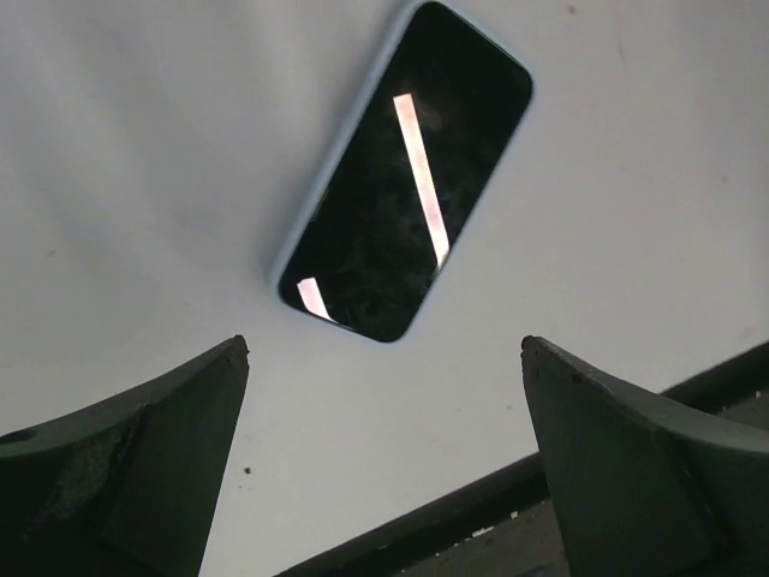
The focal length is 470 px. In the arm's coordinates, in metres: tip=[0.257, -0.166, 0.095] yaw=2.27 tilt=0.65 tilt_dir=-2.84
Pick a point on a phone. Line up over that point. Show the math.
Phone: at (409, 180)
Where the gripper would land: (338, 285)
Gap right in the picture ≈ 0.034 m
Gap up in the picture ≈ 0.046 m
Picture right, in the arm's axes = (cos(yaw), sin(yaw)) = (cos(2.27), sin(2.27)) = (-0.644, 0.765)
Picture up, in the arm's axes = (-sin(yaw), cos(yaw)) = (-0.765, -0.644)
Move = gap right * picture right + gap up * picture up = 0.034 * (-0.644, 0.765) + 0.046 * (-0.765, -0.644) = (-0.057, -0.004) m
New position = tip + move = (0.257, -0.166) + (-0.057, -0.004) = (0.200, -0.170) m
Distance to move = sqrt((-0.057)^2 + (-0.004)^2) = 0.057 m
Lined up before moving (within 0.02 m)? 0.057 >= 0.02, so no
